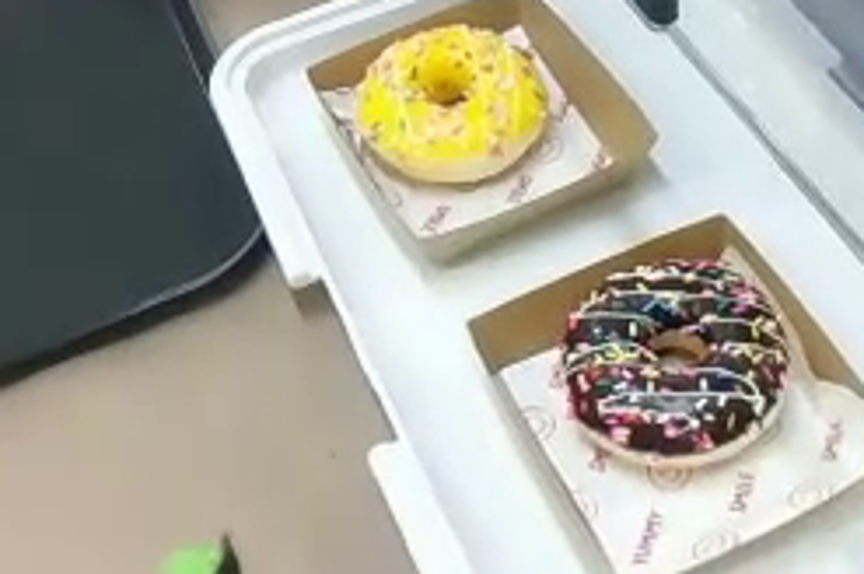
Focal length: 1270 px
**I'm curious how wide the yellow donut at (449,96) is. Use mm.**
Close to 94mm.

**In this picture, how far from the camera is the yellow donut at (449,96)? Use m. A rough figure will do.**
The depth is 0.64m.

